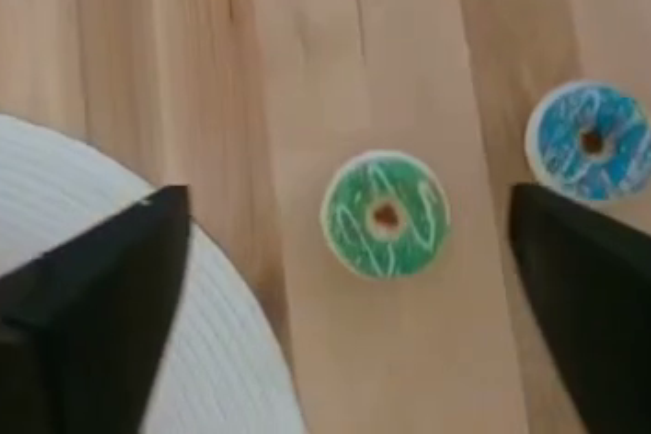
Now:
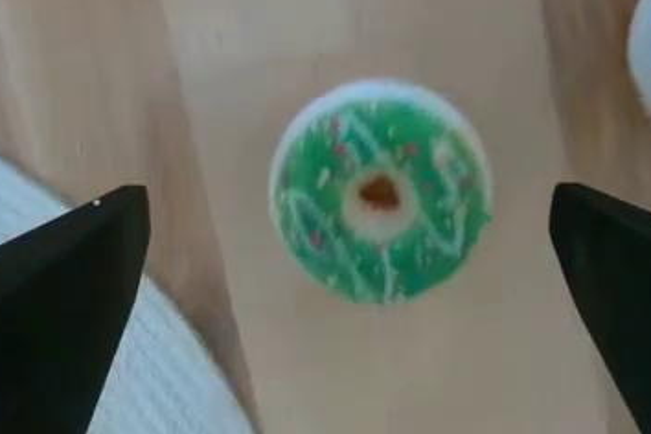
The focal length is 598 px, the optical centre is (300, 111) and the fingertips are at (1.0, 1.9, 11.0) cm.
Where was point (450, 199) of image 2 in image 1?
[427, 215]
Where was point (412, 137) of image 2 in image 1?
[408, 177]
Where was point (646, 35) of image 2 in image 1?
[532, 136]
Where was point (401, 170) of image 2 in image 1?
[400, 198]
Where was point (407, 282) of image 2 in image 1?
[402, 264]
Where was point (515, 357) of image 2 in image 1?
[464, 329]
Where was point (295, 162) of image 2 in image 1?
[341, 189]
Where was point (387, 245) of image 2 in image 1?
[390, 242]
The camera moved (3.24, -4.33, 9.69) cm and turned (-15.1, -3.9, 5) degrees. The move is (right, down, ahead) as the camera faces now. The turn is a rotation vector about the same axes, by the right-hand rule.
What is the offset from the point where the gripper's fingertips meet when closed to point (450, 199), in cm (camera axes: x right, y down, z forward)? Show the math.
Match in image 1: (427, 215)
Lens distortion: small
With the camera's turn undone = (427, 215) rotated by (15.1, 3.9, -5) degrees = (471, 43)
Disparity in y = 43 − 199 = -156 px
Pixels from centre = 43 − 111 = -68 px
Depth = (focal length × move down − pixels from centre × move ahead) / disparity = (598 × (-4.33) − (-68) × 9.69) / (-156) = (-2589.34 − (-658.92)) / (-156) = -1930.42 / (-156) = 12.4 cm
Right of the camera = (x − centre x) × depth / focal length = (450 − 300) × 12.4 / 598 = 3.1 cm
Down from the camera = (y − centre y) × depth / focal length = (199 − 111) × 12.4 / 598 = 1.8 cm
From the fingertips = (right, down, depth) − fingertips = (3.1, 1.8, 12.4) − (1.0, 1.9, 11.0) = (2.1, -0.1, 1.4) cm
Between the fingers? maybe
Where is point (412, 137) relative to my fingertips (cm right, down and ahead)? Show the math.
Match in image 1: (408, 177)
Lens distortion: small
With the camera's turn undone = (408, 177) rotated by (15.1, 3.9, -5) degrees = (450, 7)
Disparity in y = 7 − 137 = -130 px
Pixels from centre = 7 − 111 = -104 px
Depth = (focal length × move down − pixels from centre × move ahead) / disparity = (598 × (-4.33) − (-104) × 9.69) / (-130) = (-2589.34 − (-1007.76)) / (-130) = -1581.58 / (-130) = 12.2 cm
Right of the camera = (x − centre x) × depth / focal length = (412 − 300) × 12.2 / 598 = 2.3 cm
Down from the camera = (y − centre y) × depth / focal length = (137 − 111) × 12.2 / 598 = 0.5 cm
From the fingertips = (right, down, depth) − fingertips = (2.3, 0.5, 12.2) − (1.0, 1.9, 11.0) = (1.3, -1.4, 1.2) cm
Between the fingers? no
